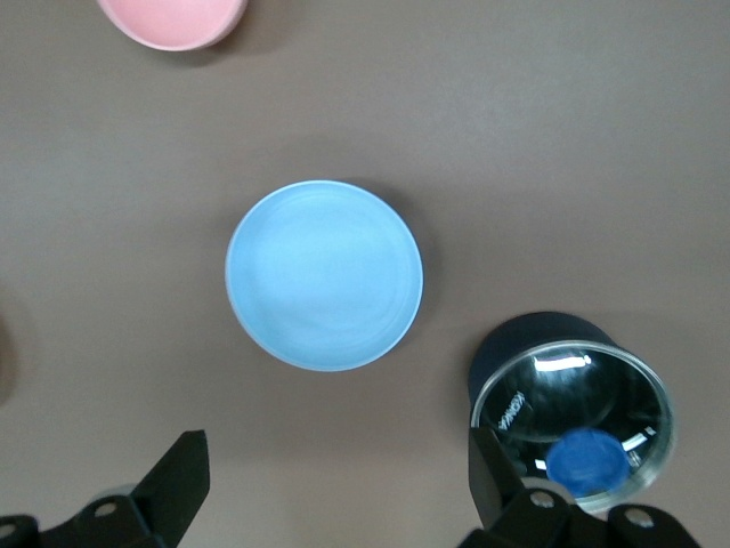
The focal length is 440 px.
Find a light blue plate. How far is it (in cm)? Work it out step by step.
Location: (325, 271)
Edge pixels: (226, 275), (422, 275)
Size in pixels = 422 − 226 = 196 px
Actual size ≈ 19.9 cm
Distance = focal length × actual size / size in pixels = 440 × 19.9 / 196 = 44.7 cm
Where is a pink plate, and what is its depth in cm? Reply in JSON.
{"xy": [173, 25], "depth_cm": 40.9}
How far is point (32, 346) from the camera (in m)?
0.539
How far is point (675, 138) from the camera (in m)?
0.394
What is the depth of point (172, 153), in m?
0.456
